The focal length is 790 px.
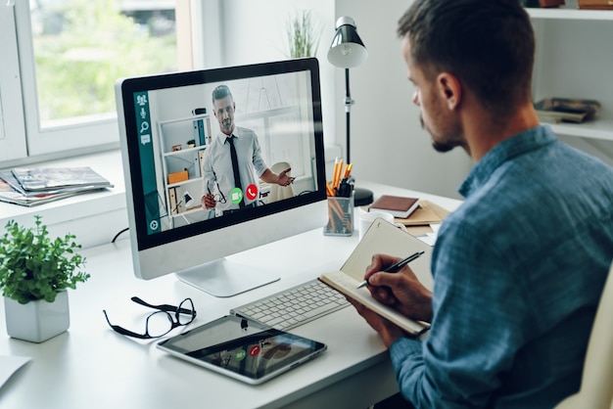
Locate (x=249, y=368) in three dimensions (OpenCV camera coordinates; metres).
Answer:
(-0.09, 0.27, 1.30)

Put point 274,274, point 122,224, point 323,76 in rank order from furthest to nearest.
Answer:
1. point 323,76
2. point 122,224
3. point 274,274

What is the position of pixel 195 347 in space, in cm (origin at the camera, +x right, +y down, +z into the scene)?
(-19, 25, 138)

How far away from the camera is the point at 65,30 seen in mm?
2309

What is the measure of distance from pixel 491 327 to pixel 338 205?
0.94 m

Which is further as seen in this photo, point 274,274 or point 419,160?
point 419,160

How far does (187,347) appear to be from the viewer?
1.38 m

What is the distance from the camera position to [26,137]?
2213mm

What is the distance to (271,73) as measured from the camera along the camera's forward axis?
1.69 meters

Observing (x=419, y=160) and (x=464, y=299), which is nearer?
(x=464, y=299)

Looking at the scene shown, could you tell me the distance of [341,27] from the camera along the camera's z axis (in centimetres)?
207

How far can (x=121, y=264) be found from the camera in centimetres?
185

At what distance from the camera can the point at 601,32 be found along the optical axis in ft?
9.05

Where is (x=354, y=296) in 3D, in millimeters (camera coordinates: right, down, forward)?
(88, 168, 1433)

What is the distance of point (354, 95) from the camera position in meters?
2.54

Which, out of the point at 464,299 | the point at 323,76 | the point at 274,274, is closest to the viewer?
the point at 464,299

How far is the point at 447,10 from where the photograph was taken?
113 centimetres

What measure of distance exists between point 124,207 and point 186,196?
54 centimetres

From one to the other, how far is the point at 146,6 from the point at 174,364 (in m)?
1.51

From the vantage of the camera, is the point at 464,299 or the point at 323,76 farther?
the point at 323,76

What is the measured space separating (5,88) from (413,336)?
136 centimetres

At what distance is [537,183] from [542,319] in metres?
0.19

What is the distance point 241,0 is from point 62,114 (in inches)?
27.5
